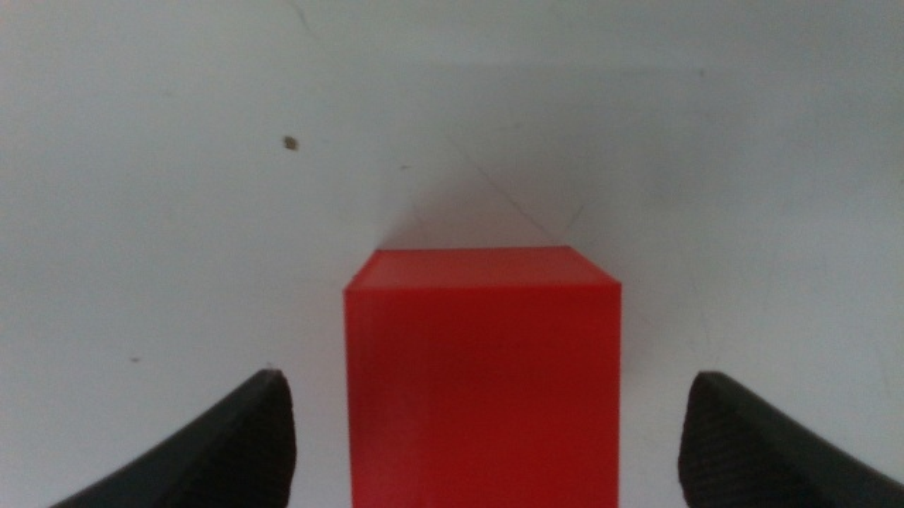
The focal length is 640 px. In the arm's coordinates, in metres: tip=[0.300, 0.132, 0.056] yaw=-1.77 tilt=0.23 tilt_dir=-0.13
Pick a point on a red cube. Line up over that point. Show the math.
Red cube: at (480, 373)
Going straight down, the gripper lands at: (487, 421)
Gap right in the picture ≈ -0.002 m
Gap up in the picture ≈ 0.009 m
Picture right, in the arm's axes = (cos(yaw), sin(yaw)) = (cos(-1.77), sin(-1.77)) = (-0.198, -0.980)
Picture up, in the arm's axes = (-sin(yaw), cos(yaw)) = (0.980, -0.198)
Move = gap right × picture right + gap up × picture up = -0.002 × (-0.198, -0.980) + 0.009 × (0.980, -0.198) = (0.009, 0.000) m
Goal = tip + move = (0.300, 0.132) + (0.009, 0.000) = (0.309, 0.132) m
Length of the move = √(0.009² + 0.000²) = 0.009 m
Lined up before the move (within 0.02 m)? 0.009 < 0.02, so yes
